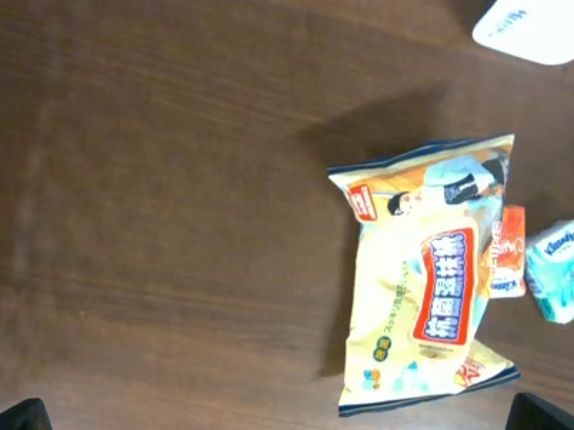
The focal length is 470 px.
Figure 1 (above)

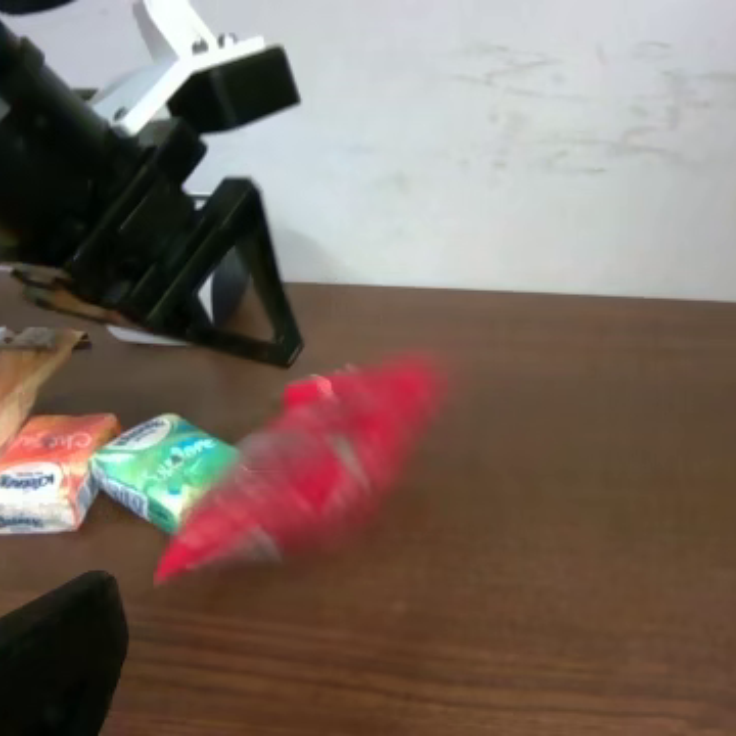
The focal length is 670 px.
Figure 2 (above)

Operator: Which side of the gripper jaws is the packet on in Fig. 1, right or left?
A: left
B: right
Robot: B
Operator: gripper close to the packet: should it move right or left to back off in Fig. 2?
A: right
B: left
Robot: A
